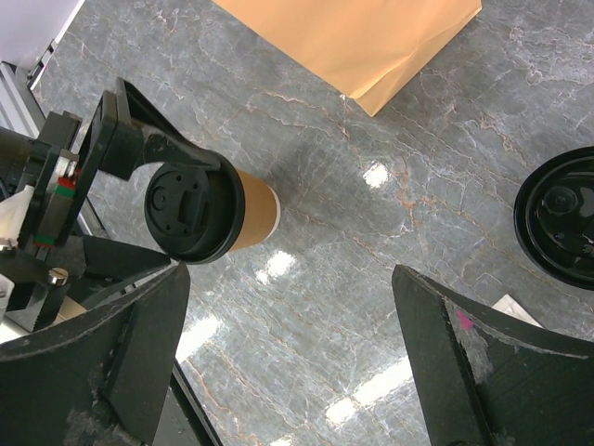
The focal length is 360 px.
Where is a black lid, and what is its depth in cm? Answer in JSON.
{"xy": [553, 209], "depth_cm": 24.5}
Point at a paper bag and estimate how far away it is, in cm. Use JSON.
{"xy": [366, 46], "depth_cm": 21.7}
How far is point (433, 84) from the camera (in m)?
0.292
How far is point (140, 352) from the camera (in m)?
0.102
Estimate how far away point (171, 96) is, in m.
0.410
